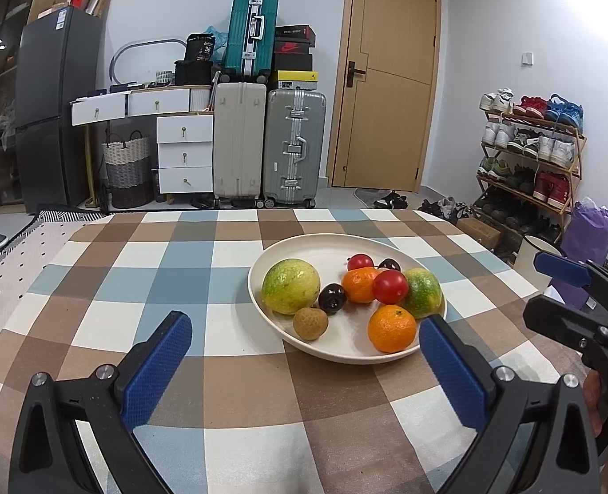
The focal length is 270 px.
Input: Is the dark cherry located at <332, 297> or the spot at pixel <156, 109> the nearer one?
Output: the dark cherry located at <332, 297>
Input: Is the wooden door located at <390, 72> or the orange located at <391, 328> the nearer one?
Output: the orange
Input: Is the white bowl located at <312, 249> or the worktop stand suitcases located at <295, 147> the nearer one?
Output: the white bowl
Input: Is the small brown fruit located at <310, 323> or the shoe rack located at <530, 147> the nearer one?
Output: the small brown fruit
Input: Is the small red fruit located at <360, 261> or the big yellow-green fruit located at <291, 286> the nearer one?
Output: the big yellow-green fruit
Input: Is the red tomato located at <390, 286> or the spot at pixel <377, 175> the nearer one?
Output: the red tomato located at <390, 286>
